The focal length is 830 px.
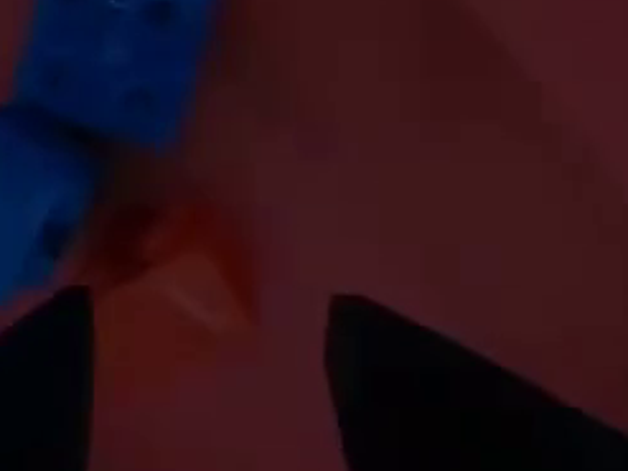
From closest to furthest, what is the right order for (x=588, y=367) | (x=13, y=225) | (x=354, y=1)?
1. (x=13, y=225)
2. (x=354, y=1)
3. (x=588, y=367)

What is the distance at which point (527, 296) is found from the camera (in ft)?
0.63

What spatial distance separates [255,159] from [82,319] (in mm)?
91

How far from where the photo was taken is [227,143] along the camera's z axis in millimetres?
177

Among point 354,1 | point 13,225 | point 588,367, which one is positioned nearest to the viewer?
point 13,225

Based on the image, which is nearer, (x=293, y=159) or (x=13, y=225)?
(x=13, y=225)

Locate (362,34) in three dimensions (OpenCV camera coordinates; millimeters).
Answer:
(9, -41, 171)

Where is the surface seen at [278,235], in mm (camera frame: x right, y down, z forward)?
(-8, 0, 184)

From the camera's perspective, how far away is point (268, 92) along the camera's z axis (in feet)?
0.57

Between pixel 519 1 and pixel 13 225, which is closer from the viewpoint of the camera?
pixel 13 225

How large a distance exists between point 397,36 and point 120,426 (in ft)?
0.36

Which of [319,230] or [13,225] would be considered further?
[319,230]

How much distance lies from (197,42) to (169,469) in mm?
109

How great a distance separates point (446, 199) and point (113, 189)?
7.1cm

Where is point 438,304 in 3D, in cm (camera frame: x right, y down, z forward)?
(2.6, 1.5, 19.2)

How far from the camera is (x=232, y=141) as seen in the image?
177 millimetres

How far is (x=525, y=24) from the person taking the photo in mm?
173

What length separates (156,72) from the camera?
14.9 centimetres

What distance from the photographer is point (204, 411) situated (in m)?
0.20

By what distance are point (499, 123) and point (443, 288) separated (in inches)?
1.49

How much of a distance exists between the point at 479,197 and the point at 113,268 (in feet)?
0.26

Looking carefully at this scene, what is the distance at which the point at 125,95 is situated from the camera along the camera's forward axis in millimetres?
148

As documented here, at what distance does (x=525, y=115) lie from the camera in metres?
0.18
